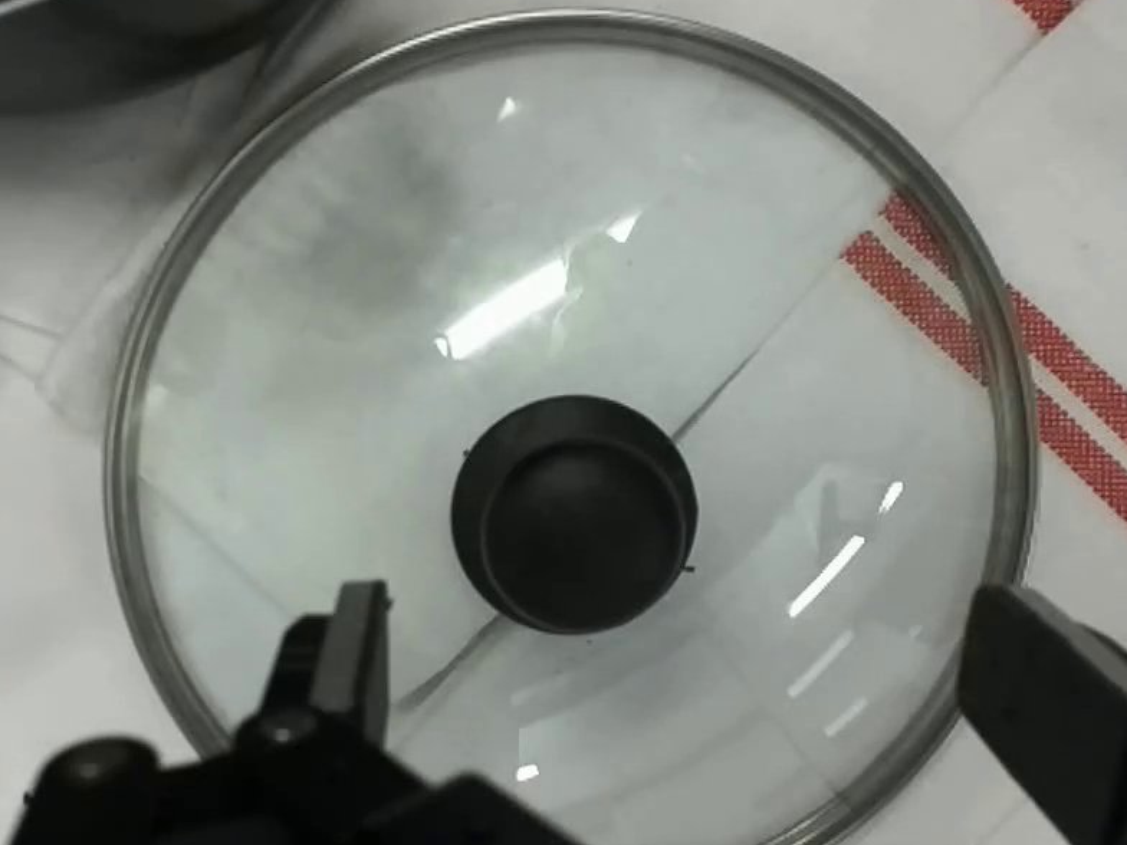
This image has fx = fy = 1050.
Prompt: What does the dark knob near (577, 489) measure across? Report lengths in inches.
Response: 2.2 in

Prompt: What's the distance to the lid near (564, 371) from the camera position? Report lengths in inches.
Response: 11.3 in

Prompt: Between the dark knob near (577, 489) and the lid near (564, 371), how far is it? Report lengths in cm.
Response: 6.0 cm

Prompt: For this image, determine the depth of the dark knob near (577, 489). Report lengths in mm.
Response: 237 mm

